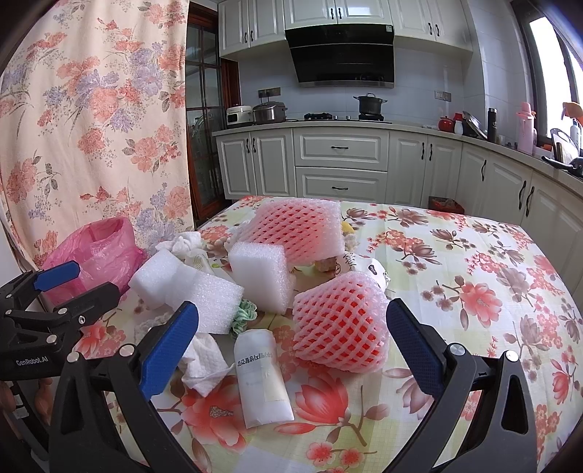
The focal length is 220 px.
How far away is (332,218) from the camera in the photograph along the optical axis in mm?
235

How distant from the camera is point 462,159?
3.993ft

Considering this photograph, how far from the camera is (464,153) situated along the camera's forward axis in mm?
1176

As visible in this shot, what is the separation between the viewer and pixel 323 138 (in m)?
1.584

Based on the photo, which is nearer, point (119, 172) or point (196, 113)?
point (119, 172)

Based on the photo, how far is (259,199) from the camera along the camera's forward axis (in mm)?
590

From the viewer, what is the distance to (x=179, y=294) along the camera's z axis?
19.5 cm

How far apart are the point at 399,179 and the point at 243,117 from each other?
1.532 m

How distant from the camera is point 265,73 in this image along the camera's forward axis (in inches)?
74.31

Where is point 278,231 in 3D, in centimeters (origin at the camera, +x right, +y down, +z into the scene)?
(-1.6, -1.0, 24.4)

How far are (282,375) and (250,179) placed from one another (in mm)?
1955

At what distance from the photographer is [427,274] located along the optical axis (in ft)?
0.930

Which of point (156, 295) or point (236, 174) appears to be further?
point (236, 174)

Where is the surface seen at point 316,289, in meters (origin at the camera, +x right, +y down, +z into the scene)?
(0.022, 0.045, 0.202)

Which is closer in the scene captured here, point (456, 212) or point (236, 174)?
point (456, 212)

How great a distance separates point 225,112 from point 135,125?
71.25 inches

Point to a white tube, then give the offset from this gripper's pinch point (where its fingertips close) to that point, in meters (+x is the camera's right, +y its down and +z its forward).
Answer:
(262, 375), offset (-0.026, 0.074, 0.031)

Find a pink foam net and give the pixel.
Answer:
(339, 324)

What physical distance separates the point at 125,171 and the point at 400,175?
5.482ft

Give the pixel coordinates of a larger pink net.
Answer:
(297, 227)
